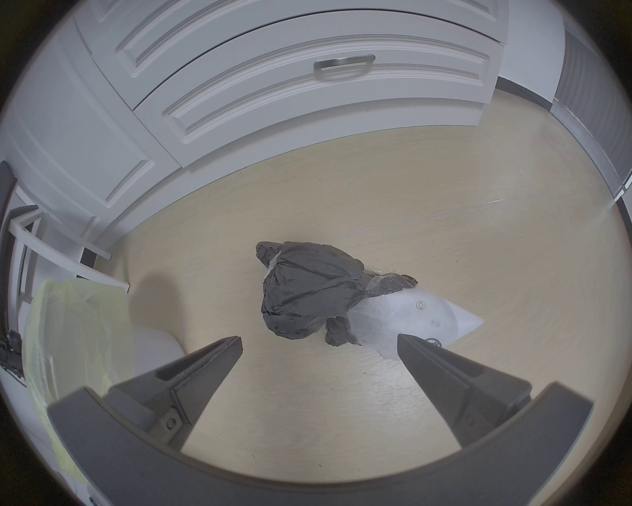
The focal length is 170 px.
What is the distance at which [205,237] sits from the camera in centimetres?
32.1

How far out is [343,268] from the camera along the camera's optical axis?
0.465 ft

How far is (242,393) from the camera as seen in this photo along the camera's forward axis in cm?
19.1

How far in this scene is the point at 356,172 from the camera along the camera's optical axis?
30.0cm

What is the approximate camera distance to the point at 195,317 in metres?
0.254

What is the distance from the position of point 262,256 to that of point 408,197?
246mm

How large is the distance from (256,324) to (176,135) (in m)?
0.403

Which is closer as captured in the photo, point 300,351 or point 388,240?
point 300,351

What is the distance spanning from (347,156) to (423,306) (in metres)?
0.314

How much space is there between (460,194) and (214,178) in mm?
550

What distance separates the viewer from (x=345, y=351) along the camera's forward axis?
192 millimetres

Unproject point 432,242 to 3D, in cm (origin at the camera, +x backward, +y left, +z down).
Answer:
(-22.0, -16.9, -1.6)

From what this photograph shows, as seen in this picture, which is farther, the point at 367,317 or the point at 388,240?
the point at 388,240

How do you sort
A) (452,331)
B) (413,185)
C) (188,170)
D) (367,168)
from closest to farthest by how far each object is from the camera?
(452,331) < (413,185) < (367,168) < (188,170)

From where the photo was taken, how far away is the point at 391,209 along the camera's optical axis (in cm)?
25.5

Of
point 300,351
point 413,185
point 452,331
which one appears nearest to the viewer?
point 452,331

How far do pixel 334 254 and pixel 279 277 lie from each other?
0.178 ft

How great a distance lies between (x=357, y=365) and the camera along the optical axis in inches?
7.17

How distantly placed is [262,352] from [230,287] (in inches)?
4.60

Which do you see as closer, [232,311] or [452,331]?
[452,331]

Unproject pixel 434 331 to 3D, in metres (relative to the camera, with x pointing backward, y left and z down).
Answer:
(-0.114, -0.096, 0.063)

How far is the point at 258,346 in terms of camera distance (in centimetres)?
21.6

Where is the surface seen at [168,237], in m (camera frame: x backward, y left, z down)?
(-0.358, 0.384, -0.042)
